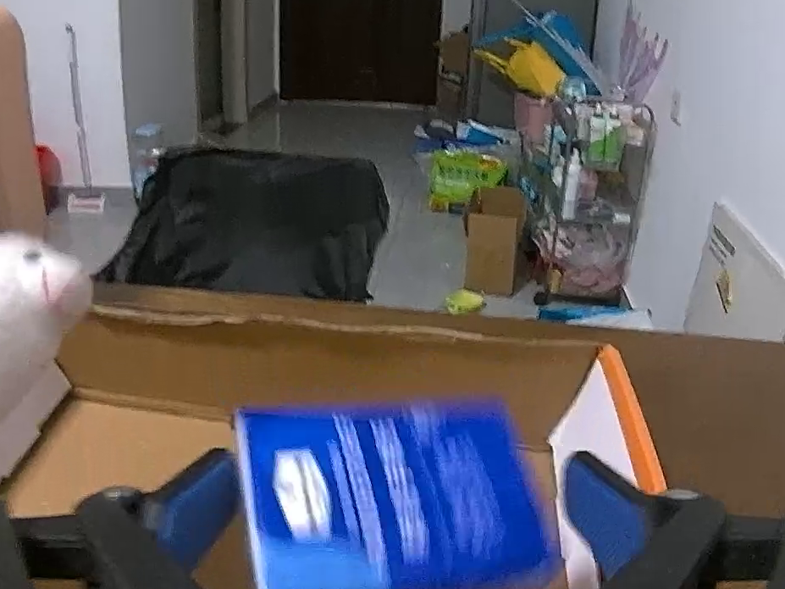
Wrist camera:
The box at x=496, y=214 is roughly 17 cm across.
The blue tissue pack at x=398, y=508 and the box at x=496, y=214 sit about 199 cm from each other.
